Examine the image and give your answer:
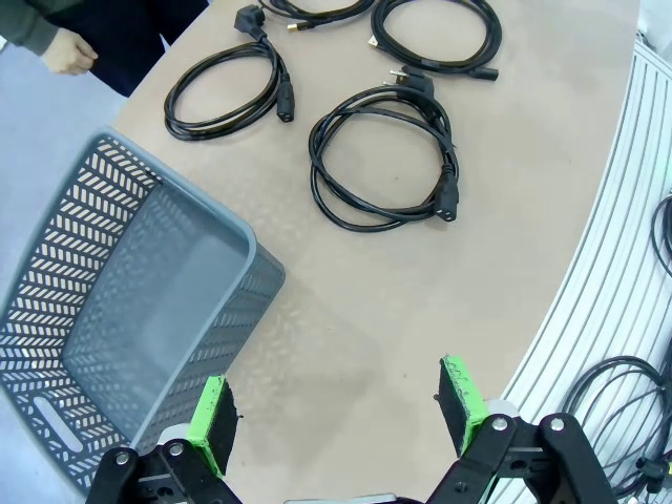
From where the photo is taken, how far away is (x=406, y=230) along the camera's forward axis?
0.376 meters

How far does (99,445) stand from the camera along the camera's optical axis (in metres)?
0.318

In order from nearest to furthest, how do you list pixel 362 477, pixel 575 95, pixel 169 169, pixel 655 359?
pixel 169 169, pixel 362 477, pixel 575 95, pixel 655 359

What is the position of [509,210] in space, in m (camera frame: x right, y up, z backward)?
(0.182, 0.049, -0.366)

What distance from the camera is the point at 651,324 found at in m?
0.449

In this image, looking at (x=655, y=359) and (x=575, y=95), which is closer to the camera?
(x=575, y=95)

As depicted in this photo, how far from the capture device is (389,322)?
1.191ft

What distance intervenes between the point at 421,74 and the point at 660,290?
51.2cm

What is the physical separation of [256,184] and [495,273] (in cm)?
26.8

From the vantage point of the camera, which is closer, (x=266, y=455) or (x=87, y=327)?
(x=266, y=455)

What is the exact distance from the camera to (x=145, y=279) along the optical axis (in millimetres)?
399

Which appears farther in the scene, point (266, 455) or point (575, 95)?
point (575, 95)

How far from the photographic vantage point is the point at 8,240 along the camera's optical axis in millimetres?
1465

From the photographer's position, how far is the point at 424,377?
350 millimetres

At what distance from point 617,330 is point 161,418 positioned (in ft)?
1.971

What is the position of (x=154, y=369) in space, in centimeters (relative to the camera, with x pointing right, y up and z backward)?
(-20.2, -12.5, -38.0)

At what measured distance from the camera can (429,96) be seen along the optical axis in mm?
376

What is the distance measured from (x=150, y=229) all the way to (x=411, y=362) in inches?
12.73

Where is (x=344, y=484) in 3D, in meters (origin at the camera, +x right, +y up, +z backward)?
(0.010, -0.232, -0.340)

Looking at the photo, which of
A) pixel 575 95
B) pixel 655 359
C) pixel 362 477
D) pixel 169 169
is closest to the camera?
pixel 169 169

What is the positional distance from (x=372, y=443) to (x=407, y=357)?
94 mm

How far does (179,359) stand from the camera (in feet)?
1.243

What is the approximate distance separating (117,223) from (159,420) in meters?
0.242
